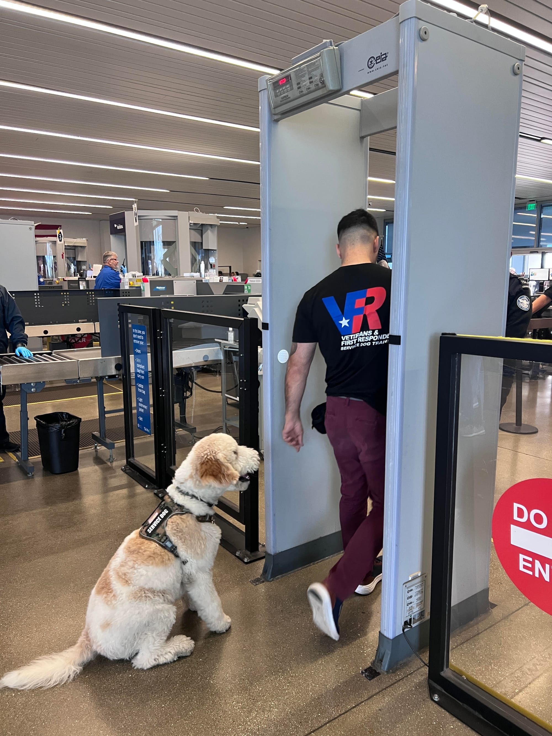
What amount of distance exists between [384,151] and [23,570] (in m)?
9.25

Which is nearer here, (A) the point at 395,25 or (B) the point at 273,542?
(A) the point at 395,25

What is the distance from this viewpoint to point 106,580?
1915mm

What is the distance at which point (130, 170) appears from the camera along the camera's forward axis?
36.0ft

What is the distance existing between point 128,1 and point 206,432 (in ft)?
12.2

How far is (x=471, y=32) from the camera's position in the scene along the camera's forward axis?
1.77 meters

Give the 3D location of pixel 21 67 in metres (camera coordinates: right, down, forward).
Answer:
(-2.85, -3.37, 5.63)

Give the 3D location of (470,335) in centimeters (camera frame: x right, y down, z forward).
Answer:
(66, -11, 170)

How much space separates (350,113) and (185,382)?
3.12 meters

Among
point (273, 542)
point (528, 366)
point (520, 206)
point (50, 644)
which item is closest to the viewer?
point (528, 366)

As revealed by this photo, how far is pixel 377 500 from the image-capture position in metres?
2.12

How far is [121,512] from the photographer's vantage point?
3.42 meters

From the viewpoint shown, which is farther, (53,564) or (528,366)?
(53,564)

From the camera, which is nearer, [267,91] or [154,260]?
[267,91]

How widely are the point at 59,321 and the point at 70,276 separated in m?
7.92

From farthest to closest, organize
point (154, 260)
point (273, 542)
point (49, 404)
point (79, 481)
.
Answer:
point (154, 260), point (49, 404), point (79, 481), point (273, 542)

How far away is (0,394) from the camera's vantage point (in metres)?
4.46

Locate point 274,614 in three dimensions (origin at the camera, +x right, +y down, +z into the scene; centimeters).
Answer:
(-1, 115, 233)

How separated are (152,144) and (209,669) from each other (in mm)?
8801

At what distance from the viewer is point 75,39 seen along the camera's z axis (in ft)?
16.3

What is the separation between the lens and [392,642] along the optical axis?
1.93 metres

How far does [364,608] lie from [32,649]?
1476 mm

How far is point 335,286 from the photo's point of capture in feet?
6.84
